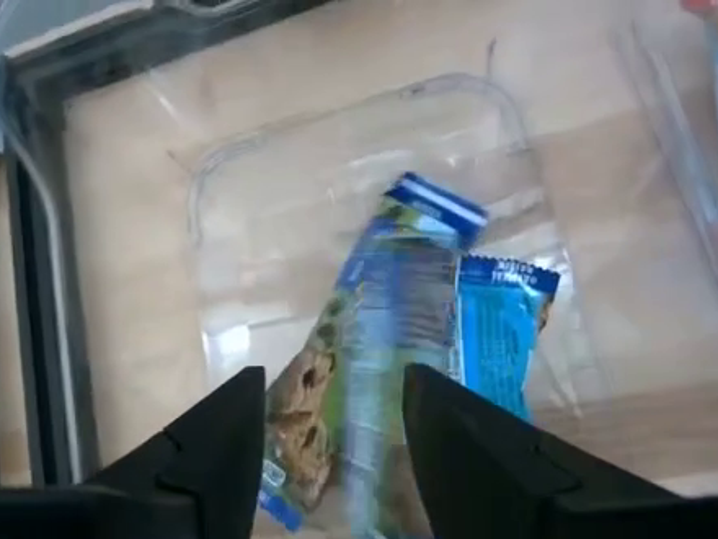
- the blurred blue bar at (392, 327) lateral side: Right.
